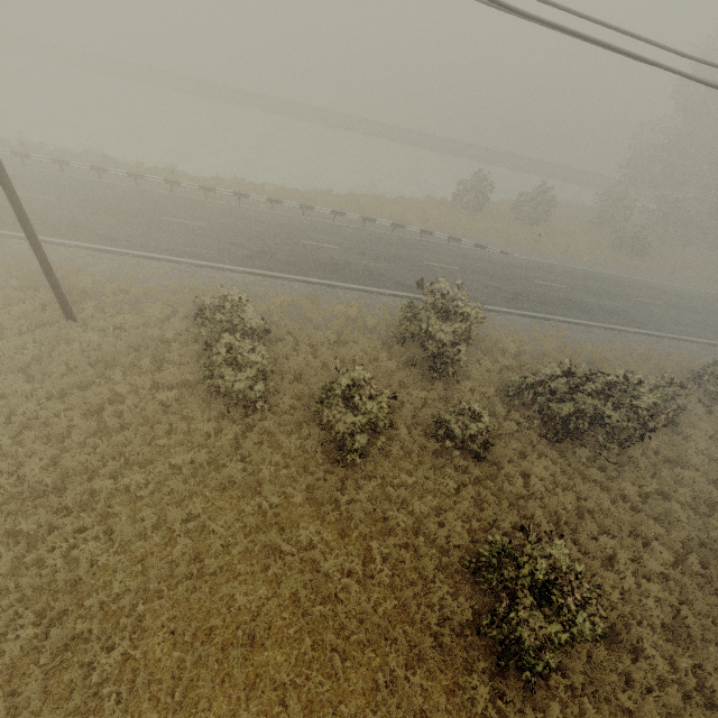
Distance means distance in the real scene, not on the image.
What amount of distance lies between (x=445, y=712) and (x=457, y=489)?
17.5 ft

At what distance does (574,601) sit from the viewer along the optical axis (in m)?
7.21

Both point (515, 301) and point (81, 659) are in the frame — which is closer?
point (81, 659)

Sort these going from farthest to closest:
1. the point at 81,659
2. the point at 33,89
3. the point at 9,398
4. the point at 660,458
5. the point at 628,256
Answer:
1. the point at 33,89
2. the point at 628,256
3. the point at 660,458
4. the point at 9,398
5. the point at 81,659

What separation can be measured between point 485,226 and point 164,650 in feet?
96.8

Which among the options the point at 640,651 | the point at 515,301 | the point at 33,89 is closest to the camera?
the point at 640,651

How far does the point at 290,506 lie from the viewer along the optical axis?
10.2 metres

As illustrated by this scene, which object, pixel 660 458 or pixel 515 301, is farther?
pixel 515 301

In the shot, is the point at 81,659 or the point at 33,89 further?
the point at 33,89

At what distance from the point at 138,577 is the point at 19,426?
19.1 ft

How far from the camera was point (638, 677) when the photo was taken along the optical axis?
8594 millimetres

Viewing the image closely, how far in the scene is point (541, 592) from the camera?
8.03 m

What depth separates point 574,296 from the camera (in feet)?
73.7

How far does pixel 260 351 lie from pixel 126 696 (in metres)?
8.05

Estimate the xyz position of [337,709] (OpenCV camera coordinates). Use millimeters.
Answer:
(-453, 7256, 7430)

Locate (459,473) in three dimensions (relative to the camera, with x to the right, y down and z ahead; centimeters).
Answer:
(329, 377, 1177)

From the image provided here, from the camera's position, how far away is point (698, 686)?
29.6ft

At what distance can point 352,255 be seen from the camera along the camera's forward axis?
20.6 meters

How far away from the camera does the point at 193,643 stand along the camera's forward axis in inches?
304

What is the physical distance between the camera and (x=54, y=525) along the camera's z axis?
8656 mm
